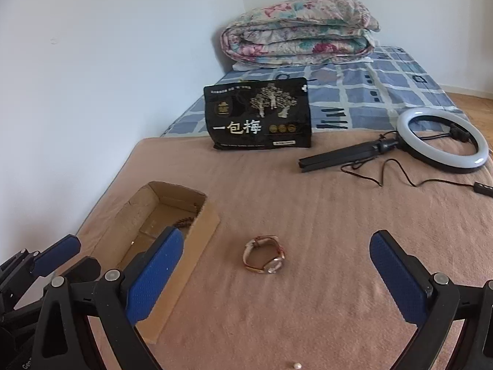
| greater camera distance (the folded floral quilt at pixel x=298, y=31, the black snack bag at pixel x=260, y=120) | folded floral quilt |
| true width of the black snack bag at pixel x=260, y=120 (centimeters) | 15 |
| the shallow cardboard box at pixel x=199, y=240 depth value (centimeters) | 32 |
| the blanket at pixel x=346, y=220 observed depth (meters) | 0.34 |
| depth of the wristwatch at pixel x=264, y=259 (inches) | 12 |
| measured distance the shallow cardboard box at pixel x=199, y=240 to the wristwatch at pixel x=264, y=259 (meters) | 0.10 |
